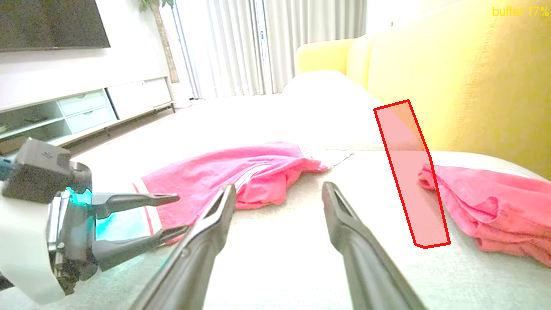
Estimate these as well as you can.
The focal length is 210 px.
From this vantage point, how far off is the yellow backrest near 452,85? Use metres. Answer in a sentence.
Looking through the camera, the yellow backrest near 452,85 is about 0.49 meters away.
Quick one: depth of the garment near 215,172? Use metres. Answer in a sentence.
From the viewpoint of this photo, the garment near 215,172 is 0.32 meters away.
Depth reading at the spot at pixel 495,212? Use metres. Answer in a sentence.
The distance from the camera to the spot at pixel 495,212 is 0.19 meters.
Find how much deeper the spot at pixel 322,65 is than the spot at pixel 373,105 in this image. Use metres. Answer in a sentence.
The depth gap between the spot at pixel 373,105 and the farther spot at pixel 322,65 is 1.68 meters.
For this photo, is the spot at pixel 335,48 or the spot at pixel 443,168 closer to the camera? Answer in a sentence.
Comparing the spot at pixel 335,48 and the spot at pixel 443,168, the smaller distance from the camera belongs to the spot at pixel 443,168.
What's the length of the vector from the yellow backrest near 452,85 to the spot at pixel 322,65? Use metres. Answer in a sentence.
The spot at pixel 322,65 lies at a distance from the yellow backrest near 452,85 of about 2.29 meters.
